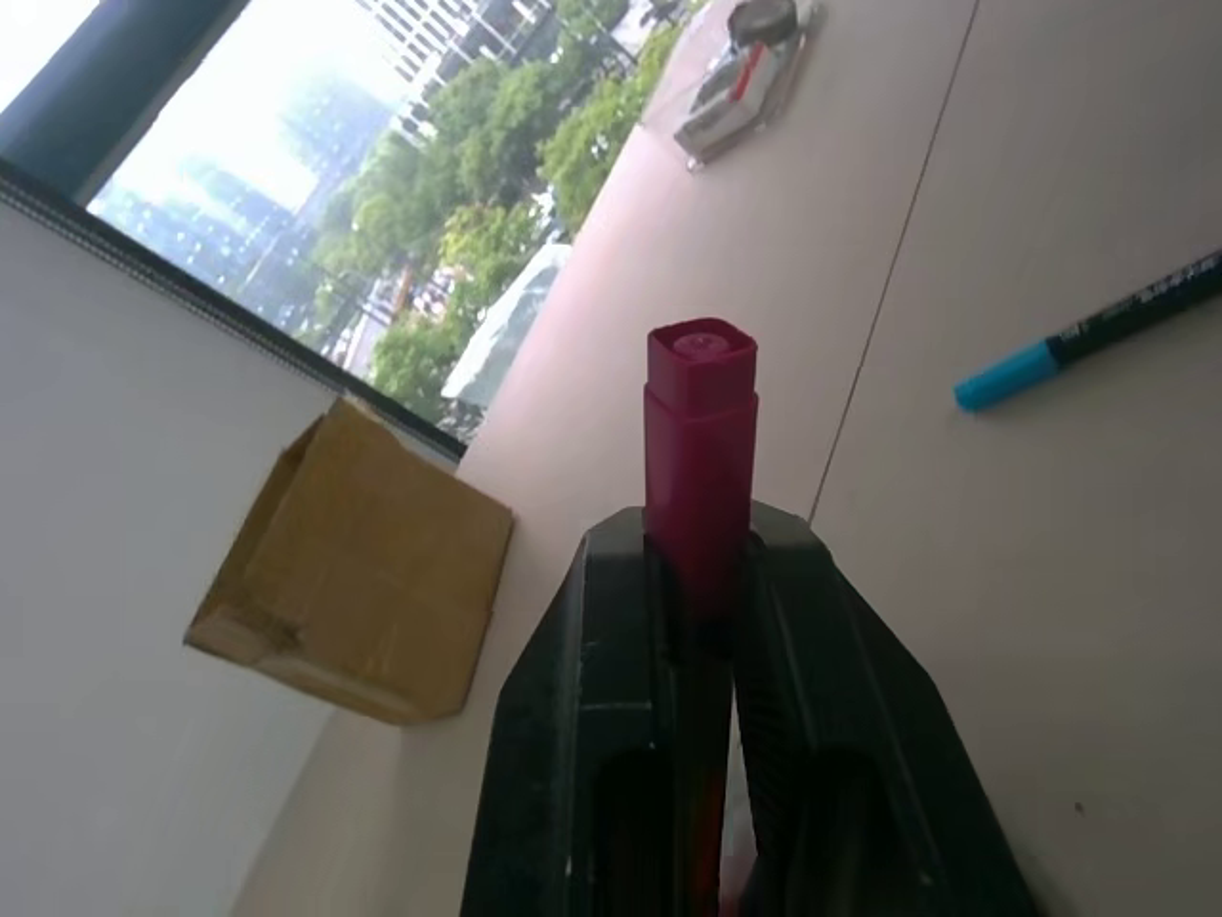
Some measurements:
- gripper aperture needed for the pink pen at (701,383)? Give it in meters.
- 0.011 m
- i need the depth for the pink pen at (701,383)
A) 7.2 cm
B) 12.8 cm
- A) 7.2 cm
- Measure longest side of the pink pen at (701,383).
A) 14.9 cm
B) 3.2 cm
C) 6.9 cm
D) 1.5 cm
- B) 3.2 cm
